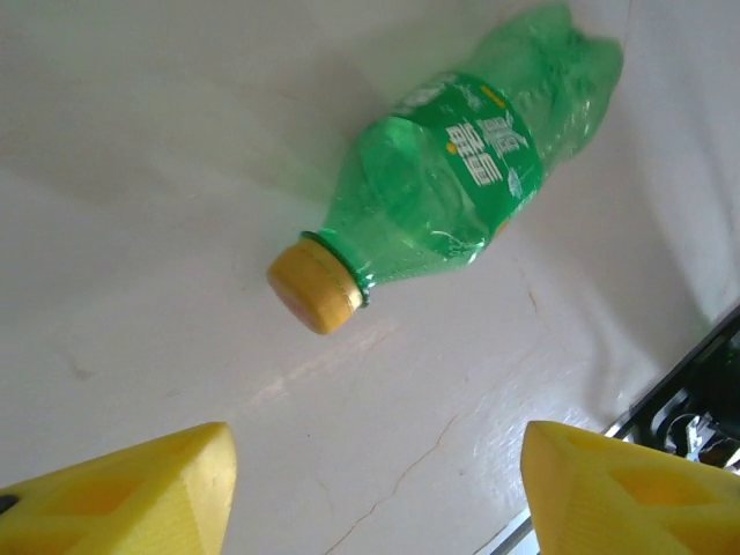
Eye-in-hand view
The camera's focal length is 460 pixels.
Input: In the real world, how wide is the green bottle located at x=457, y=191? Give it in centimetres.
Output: 5 cm
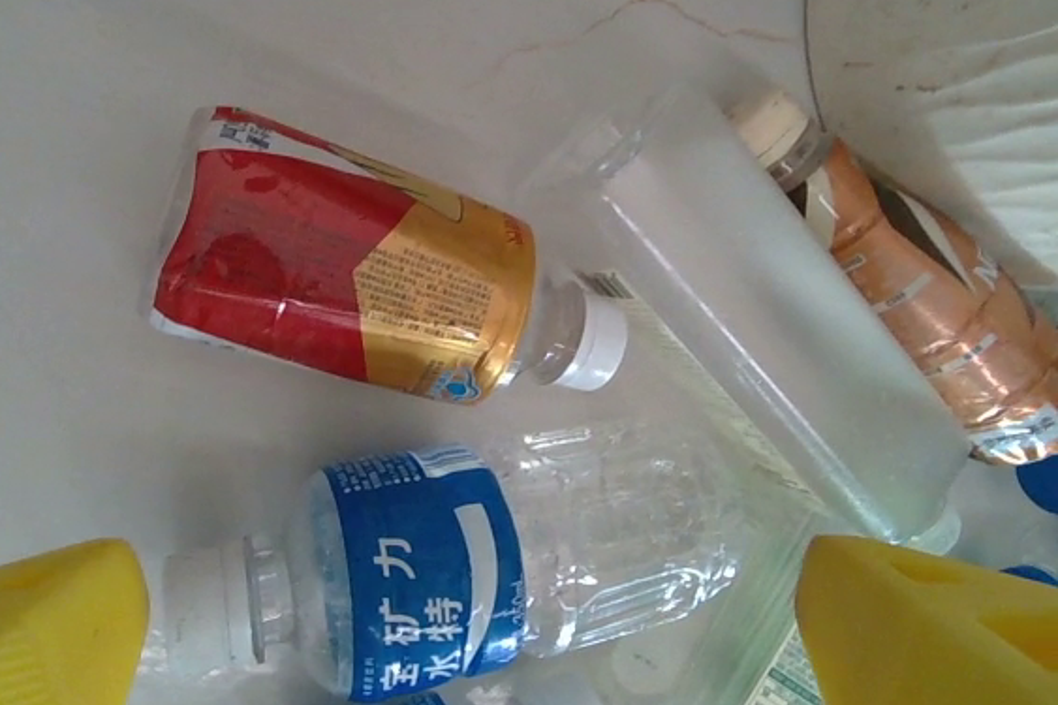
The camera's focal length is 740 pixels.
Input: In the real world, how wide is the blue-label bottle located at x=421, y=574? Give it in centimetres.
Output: 6 cm
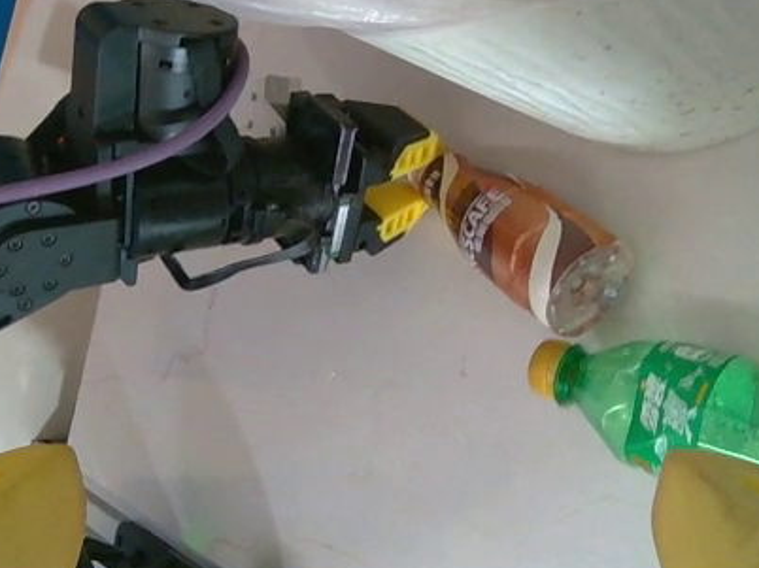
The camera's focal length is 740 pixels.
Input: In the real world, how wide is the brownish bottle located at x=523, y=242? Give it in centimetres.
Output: 5 cm
